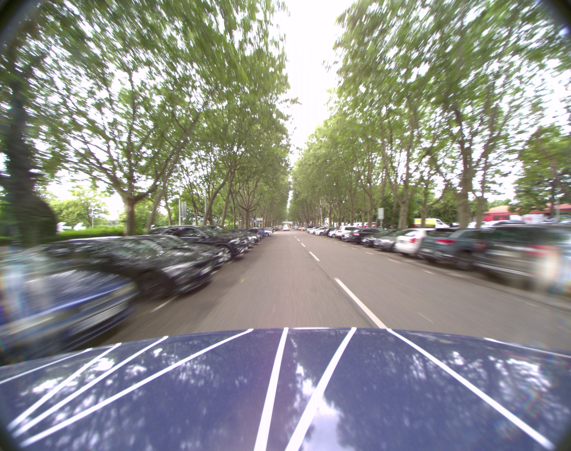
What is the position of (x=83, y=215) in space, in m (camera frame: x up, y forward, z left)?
(3.77, 59.23, 59.94)

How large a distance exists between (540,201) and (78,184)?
6196 cm

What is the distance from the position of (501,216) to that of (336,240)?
38.2 metres

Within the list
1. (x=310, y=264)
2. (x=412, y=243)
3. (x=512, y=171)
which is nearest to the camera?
(x=310, y=264)

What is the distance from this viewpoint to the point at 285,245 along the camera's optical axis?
17.6 metres

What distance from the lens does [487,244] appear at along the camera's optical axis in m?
5.75

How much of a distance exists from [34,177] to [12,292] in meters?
14.1

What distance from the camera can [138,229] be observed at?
1966 cm

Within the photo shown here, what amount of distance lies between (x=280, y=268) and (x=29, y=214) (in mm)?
14597

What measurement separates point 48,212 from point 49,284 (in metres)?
16.5

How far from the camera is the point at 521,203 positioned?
96.9ft

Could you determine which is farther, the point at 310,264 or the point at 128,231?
the point at 128,231

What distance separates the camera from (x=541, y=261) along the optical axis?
4603 mm

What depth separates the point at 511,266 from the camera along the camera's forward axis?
5.09 m

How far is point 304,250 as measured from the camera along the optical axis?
44.7 feet

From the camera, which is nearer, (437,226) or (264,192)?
(437,226)

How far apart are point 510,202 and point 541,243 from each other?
42551 millimetres

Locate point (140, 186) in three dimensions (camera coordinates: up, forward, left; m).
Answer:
(5.56, 27.01, 19.72)

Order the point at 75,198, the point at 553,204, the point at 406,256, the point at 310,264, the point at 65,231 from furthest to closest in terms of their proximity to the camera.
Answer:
1. the point at 75,198
2. the point at 553,204
3. the point at 65,231
4. the point at 406,256
5. the point at 310,264

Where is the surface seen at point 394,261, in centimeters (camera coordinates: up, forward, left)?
(-160, 949, -509)

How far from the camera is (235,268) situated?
330 inches

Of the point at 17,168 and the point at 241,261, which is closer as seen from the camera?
the point at 241,261

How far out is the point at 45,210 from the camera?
13.5 metres
